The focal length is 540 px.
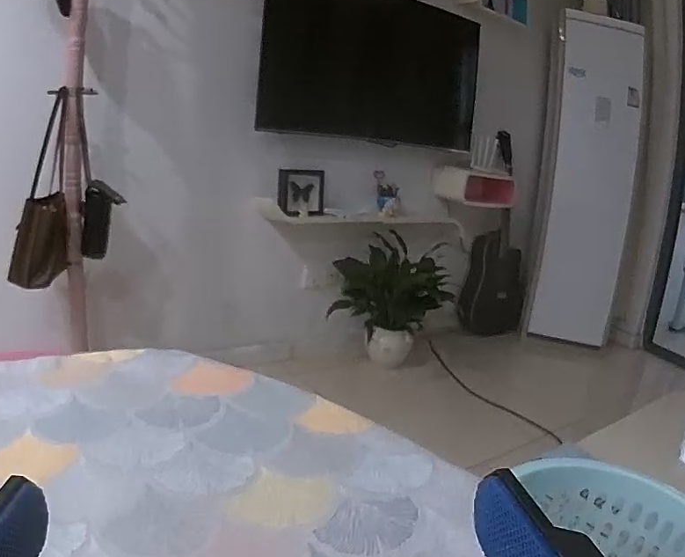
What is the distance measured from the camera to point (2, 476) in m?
0.238

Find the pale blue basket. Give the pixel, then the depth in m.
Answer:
(641, 523), 0.442 m

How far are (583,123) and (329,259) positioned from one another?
4.792 ft

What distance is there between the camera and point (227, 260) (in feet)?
6.389

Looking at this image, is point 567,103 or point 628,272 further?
point 628,272

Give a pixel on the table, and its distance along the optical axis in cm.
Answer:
(105, 452), 27.8 cm

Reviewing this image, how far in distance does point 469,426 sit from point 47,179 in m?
1.596

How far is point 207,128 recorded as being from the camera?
1.766m

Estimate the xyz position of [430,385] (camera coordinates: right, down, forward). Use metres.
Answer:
(0.352, 0.415, 2.095)

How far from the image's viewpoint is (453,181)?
237.1 centimetres

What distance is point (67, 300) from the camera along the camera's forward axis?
156.0 cm

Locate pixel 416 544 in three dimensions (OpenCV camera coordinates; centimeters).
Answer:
(4.0, 12.8, 24.1)

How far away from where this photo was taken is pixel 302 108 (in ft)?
6.164

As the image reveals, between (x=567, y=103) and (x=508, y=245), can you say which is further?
(x=508, y=245)

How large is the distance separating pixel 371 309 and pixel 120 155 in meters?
1.106

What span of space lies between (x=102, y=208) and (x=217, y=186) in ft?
1.707

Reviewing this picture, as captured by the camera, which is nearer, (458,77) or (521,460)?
(521,460)

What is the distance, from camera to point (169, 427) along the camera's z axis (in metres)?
0.312

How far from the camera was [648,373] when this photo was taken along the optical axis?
8.319ft
